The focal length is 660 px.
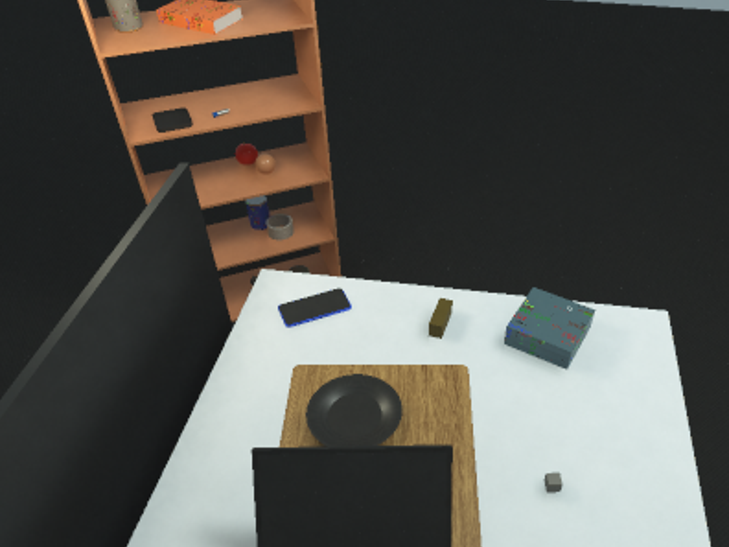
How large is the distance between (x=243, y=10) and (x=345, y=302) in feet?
3.185

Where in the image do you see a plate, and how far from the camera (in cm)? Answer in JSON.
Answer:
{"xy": [354, 411], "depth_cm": 129.9}

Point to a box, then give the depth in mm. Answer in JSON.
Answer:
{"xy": [549, 326], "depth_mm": 1377}

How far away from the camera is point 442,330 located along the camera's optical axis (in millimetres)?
1434

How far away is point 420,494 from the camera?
1038mm

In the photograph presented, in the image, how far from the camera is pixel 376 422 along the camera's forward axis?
1.276 metres

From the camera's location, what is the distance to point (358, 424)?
4.183 ft

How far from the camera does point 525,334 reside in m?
1.366

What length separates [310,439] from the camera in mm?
1261

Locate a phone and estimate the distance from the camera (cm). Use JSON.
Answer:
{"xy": [313, 308], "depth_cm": 152.5}

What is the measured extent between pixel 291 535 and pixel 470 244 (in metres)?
1.848

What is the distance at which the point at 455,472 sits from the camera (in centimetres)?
118.4

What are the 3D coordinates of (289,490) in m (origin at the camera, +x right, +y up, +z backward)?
(-0.119, -0.349, -1.050)

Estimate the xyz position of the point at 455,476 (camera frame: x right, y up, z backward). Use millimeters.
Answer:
(167, -373, -1179)

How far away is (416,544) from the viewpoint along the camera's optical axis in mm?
1050
